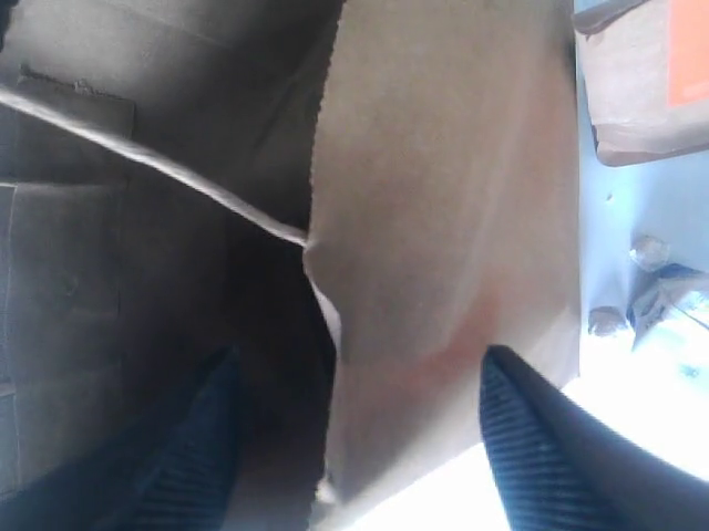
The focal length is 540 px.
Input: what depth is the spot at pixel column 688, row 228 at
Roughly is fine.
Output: 32 centimetres.
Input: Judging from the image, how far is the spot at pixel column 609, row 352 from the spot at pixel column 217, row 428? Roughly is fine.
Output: 30 centimetres.
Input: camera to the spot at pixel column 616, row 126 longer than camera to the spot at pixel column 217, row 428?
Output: Yes.
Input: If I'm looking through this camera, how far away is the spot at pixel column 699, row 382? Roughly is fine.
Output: 32 centimetres.
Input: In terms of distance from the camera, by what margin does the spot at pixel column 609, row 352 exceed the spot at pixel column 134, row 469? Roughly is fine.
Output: 27 centimetres.
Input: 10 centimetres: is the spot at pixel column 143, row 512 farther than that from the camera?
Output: No.
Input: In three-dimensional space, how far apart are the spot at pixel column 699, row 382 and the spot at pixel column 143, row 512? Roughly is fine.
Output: 34 centimetres.
